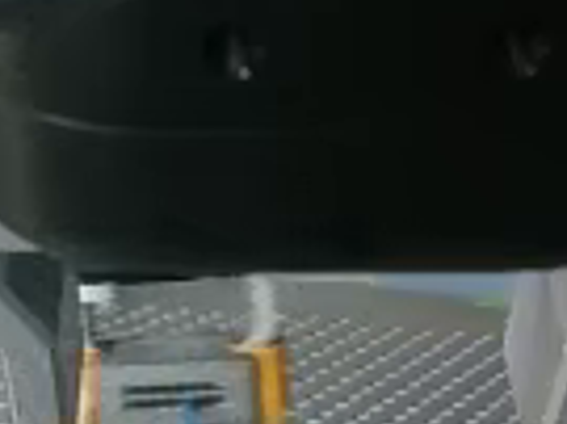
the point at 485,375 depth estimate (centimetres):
74.1
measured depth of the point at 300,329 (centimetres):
76.1
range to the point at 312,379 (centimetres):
69.9
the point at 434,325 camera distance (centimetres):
80.0
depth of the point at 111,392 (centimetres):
34.8
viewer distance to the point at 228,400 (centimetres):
35.2
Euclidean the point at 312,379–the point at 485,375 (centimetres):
10.8
